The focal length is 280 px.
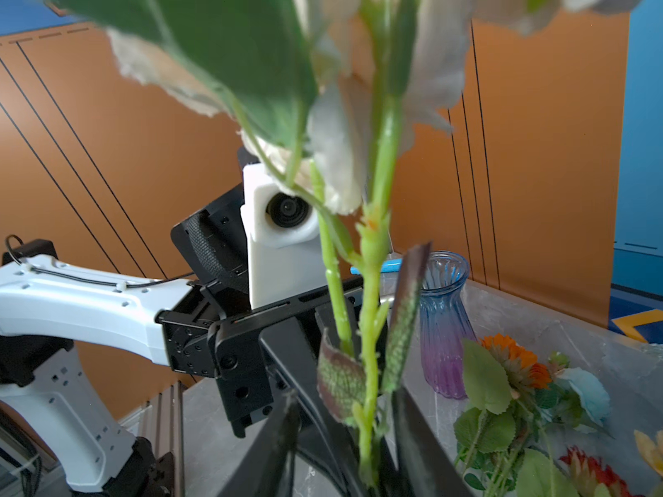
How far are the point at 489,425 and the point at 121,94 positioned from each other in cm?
85.7

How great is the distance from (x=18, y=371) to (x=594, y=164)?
78.2cm

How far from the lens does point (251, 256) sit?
153 millimetres

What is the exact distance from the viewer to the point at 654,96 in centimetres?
32.5

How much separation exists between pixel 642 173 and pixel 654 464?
336 mm

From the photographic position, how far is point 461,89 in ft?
0.226

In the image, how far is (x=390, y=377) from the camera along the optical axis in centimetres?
8.2

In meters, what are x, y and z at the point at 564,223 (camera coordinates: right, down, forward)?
(0.422, -0.042, 0.481)

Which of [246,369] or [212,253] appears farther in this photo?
[212,253]

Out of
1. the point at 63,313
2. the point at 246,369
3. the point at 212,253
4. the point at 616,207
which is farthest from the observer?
the point at 616,207

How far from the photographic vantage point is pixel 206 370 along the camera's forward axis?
255 mm

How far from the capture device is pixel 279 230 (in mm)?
139

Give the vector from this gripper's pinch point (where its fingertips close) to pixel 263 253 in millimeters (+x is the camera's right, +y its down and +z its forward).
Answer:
(-42, -46, 57)

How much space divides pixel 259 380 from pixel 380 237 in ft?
0.439

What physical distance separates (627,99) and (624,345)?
1.195ft

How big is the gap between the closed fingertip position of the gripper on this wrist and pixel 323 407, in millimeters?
22

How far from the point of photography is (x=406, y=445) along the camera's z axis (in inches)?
2.77

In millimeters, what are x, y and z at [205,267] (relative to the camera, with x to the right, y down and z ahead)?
(-99, 14, 225)

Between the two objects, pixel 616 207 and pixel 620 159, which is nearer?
pixel 620 159

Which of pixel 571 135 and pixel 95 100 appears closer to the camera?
pixel 571 135

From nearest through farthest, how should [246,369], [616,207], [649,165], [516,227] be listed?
[246,369], [649,165], [616,207], [516,227]

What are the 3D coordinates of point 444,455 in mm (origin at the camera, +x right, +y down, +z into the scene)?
(27, 46, 66)

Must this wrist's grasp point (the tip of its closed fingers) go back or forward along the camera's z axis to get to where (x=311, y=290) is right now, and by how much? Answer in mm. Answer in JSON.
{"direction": "forward", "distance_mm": 80}

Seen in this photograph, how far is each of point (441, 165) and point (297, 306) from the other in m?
0.607

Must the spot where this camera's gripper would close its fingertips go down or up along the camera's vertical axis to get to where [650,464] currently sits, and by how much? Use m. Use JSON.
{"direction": "down", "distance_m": 0.150}

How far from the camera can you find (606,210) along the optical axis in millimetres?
419

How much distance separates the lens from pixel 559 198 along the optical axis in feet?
1.538
